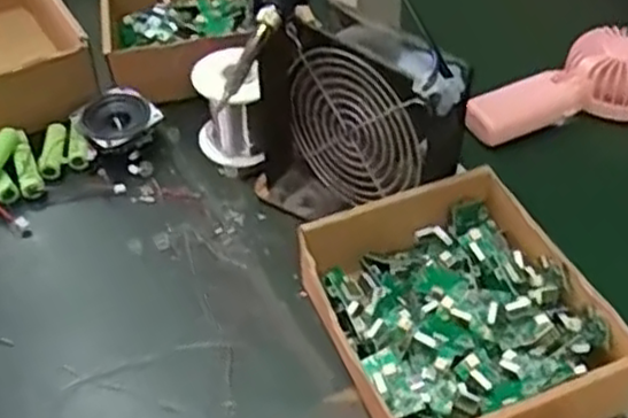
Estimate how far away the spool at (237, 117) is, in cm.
59.7
